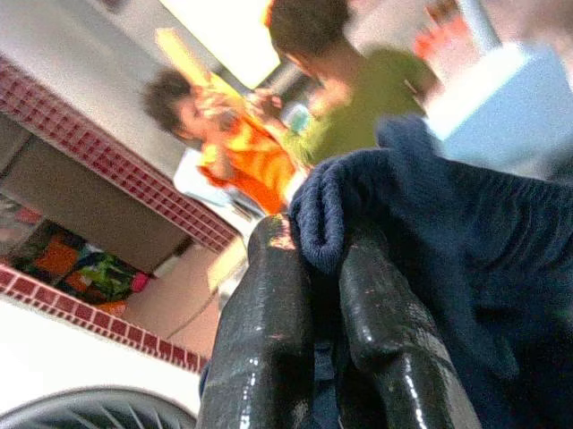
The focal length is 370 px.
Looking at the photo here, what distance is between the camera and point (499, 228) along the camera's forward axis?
11.8 cm

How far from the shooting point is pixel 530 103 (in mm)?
367

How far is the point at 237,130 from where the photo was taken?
1.070m

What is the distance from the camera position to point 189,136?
109.0 cm

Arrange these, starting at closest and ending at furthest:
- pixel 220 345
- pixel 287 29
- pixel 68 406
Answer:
pixel 220 345 → pixel 68 406 → pixel 287 29

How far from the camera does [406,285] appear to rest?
0.230 feet

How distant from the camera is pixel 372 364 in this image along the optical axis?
0.058 meters

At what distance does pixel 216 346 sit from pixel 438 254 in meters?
0.066

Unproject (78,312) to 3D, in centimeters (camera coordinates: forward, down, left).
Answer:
(92.6, 25.1, 54.4)

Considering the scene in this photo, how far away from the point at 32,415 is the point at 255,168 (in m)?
0.870

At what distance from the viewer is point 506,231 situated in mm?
119

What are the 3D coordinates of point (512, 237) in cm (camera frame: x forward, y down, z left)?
(12.0, 0.7, -7.4)

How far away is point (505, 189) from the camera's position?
0.380 feet

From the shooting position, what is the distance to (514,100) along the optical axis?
0.362m

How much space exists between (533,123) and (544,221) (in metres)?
0.321

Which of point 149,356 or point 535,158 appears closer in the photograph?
point 535,158

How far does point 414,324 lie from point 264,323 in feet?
0.082

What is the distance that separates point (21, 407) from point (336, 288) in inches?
11.57

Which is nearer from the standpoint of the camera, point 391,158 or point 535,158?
point 391,158

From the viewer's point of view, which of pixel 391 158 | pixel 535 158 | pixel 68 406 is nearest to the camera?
pixel 391 158

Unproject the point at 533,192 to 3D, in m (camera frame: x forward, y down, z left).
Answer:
(0.118, -0.007, -0.080)

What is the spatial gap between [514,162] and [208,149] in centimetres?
83.3

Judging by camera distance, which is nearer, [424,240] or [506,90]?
[424,240]
